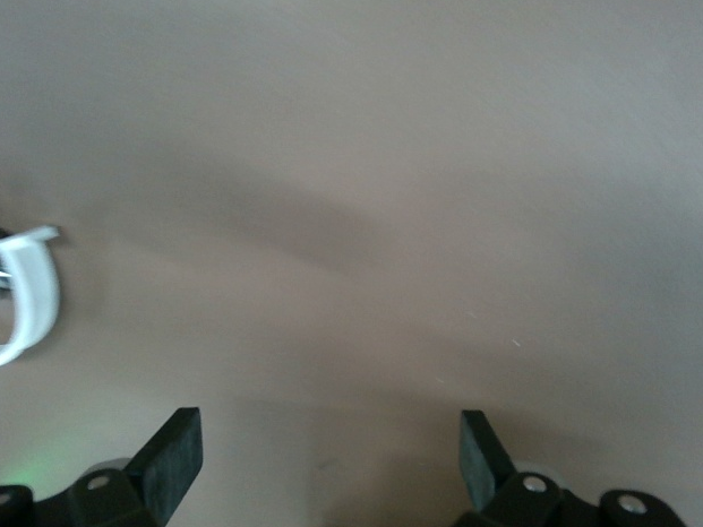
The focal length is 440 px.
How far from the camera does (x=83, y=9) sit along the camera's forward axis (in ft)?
0.813

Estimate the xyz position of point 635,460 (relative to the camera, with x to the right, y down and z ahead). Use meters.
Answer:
(0.206, 0.143, 0.310)

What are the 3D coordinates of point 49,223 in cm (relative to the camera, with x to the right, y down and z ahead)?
(-20.9, -2.8, 30.5)

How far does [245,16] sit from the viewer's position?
237 millimetres

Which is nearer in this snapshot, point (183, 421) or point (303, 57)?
point (183, 421)

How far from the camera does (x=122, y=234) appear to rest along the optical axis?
30.0 cm

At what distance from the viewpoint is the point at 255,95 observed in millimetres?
252

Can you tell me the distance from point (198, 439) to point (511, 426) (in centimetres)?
24.1

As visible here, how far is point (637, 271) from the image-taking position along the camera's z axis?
0.258 meters

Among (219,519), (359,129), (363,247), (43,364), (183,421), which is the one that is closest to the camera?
(183,421)

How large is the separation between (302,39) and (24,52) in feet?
0.554

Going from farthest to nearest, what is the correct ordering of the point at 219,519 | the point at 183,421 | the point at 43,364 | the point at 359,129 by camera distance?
the point at 219,519 > the point at 43,364 > the point at 359,129 > the point at 183,421

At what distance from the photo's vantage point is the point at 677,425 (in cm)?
29.4

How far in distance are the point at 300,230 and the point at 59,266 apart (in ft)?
0.604

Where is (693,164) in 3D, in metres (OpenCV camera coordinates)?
(0.184, -0.053, 0.232)

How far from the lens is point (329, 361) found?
1.034ft

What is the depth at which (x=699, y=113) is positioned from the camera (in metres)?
0.222

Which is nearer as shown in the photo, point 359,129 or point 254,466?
point 359,129

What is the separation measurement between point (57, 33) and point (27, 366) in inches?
10.28

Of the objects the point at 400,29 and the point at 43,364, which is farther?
the point at 43,364

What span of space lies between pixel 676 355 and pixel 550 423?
0.092 meters

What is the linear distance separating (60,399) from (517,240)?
1.263ft

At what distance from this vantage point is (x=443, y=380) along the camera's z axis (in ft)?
1.010
